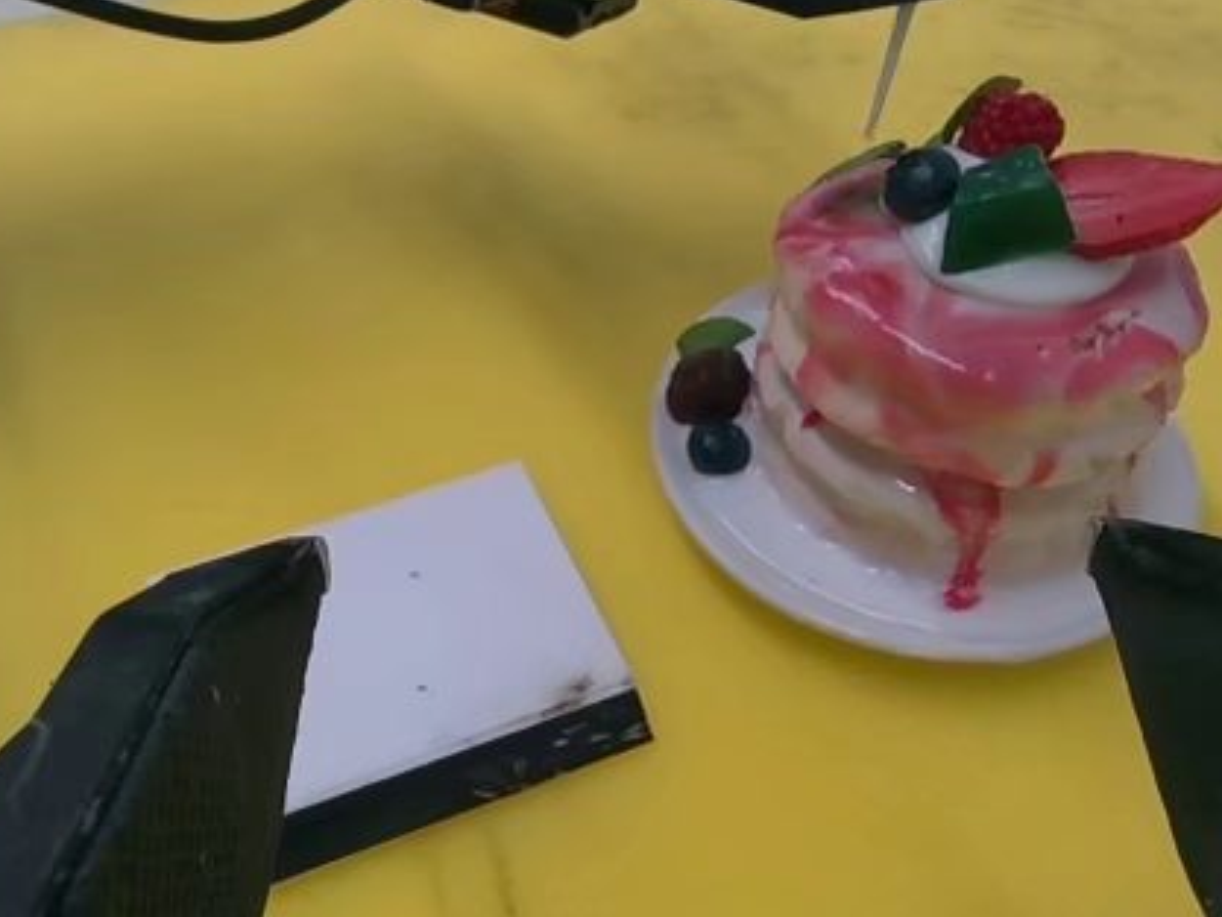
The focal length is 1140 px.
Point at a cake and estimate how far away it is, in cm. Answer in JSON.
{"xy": [983, 332], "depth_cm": 20.6}
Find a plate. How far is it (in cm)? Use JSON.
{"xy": [845, 596], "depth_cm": 23.6}
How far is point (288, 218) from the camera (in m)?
0.343
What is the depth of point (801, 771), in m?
0.223
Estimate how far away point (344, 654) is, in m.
0.232
